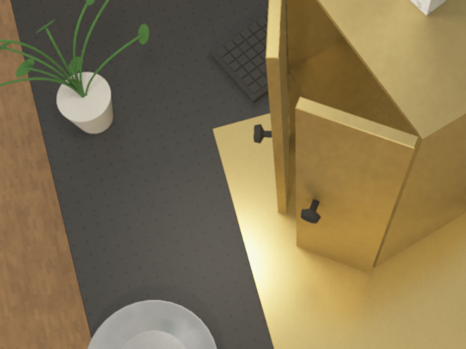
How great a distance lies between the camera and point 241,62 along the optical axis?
1465 millimetres

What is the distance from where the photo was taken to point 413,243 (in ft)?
4.36

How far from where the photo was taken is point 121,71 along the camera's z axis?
149.6 cm

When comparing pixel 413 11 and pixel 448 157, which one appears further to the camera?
pixel 448 157

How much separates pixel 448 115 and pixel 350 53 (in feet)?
1.18

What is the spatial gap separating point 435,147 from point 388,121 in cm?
25.0

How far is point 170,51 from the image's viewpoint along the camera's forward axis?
1.50 meters

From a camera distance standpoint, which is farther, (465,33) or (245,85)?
(245,85)

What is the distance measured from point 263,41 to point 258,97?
0.361ft

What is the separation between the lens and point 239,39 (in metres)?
1.48

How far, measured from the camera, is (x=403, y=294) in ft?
4.31

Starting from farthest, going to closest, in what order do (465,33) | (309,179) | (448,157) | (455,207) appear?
(455,207) → (309,179) → (448,157) → (465,33)

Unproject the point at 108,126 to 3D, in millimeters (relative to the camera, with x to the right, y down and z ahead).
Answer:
(-224, -87, 1454)

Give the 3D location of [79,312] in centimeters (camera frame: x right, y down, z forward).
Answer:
(-40.2, 36.2, 213.2)

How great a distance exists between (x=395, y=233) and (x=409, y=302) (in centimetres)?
19.6

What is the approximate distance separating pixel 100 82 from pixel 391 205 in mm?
616

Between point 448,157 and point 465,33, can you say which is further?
point 448,157

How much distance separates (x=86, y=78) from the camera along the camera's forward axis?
55.15 inches

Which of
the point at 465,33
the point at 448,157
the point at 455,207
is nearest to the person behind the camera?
the point at 465,33

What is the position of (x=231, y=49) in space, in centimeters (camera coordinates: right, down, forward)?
(-0.2, -22.8, 147.6)

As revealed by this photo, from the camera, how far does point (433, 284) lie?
1.32m

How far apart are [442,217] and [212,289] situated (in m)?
0.39

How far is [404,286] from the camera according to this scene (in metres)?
1.32
